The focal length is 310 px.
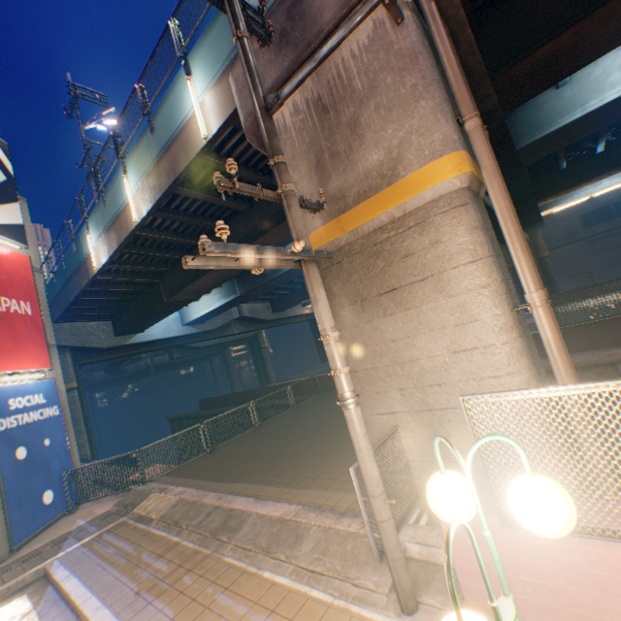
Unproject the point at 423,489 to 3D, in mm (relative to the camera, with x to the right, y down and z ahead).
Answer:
(1827, 2894, 5020)

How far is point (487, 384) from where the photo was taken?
428 cm

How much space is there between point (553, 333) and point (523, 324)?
54cm

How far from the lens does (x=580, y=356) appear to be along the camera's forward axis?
34.3 feet

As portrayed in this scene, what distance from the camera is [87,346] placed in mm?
22125

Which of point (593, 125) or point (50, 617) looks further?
point (593, 125)

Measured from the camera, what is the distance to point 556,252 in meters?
36.2

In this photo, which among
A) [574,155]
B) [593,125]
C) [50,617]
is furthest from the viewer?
[574,155]

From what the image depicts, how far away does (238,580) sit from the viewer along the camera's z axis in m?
4.71

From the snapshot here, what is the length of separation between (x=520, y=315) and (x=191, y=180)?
34.7 ft

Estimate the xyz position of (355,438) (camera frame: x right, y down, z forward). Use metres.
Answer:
(0.52, 1.47, 3.57)

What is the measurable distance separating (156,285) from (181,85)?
40.0 feet

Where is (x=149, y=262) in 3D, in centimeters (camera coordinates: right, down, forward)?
(-846, -253, 1636)

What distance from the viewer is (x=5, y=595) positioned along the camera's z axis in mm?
6543

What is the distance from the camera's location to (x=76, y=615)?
5297mm

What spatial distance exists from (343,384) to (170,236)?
1276 centimetres

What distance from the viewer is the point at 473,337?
4328 millimetres

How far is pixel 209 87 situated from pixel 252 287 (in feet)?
45.4

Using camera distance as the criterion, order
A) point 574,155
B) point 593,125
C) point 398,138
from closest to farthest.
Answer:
point 398,138 → point 593,125 → point 574,155

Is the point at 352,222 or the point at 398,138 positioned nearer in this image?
the point at 398,138

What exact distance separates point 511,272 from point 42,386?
35.1m

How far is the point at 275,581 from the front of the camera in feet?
14.6

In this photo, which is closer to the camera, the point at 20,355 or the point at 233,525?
the point at 233,525
